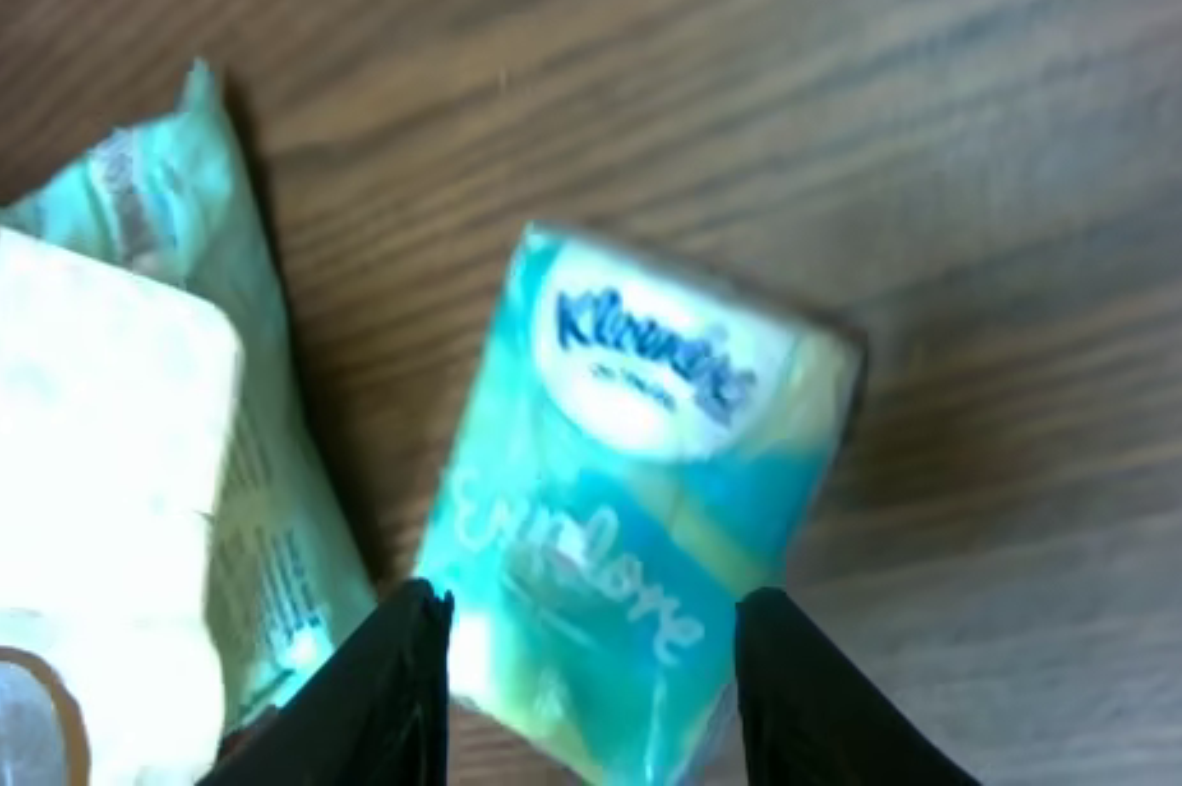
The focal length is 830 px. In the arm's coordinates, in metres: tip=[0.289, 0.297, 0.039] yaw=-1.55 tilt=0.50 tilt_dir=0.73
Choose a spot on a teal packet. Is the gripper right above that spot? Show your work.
Teal packet: pixel (659, 399)
Spot straight below the gripper: (661, 571)
Offset right in the picture ≈ -0.001 m
Offset up in the picture ≈ 0.023 m
Picture right, in the arm's axes = (cos(yaw), sin(yaw)) = (cos(-1.55), sin(-1.55)) = (0.021, -1.000)
Picture up, in the arm's axes = (-sin(yaw), cos(yaw)) = (1.000, 0.021)
Move = offset right × picture right + offset up × picture up = -0.001 × (0.021, -1.000) + 0.023 × (1.000, 0.021) = (0.023, 0.001) m
Target = tip + move = (0.289, 0.297) + (0.023, 0.001) = (0.312, 0.298) m
Length of the move = √(0.023² + 0.001²) = 0.023 m
Lined up (within 0.02 m)? 0.023 ≥ 0.02, so no
